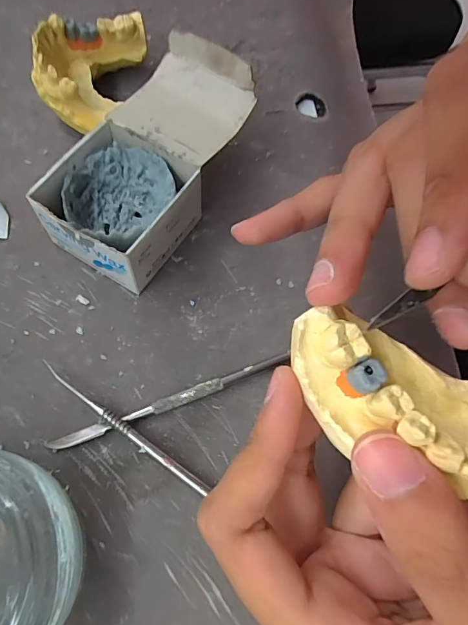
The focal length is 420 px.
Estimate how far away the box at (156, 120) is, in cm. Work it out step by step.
Edge pixels: (236, 55), (72, 256)
Actual span ≈ 12.1 cm
Apparent span = sqrt((236 - 72)^2 + (256 - 55)^2) = 259 px
Distance = focal length * actual span / apparent span = 420 * 12.1 / 259 = 19.6 cm
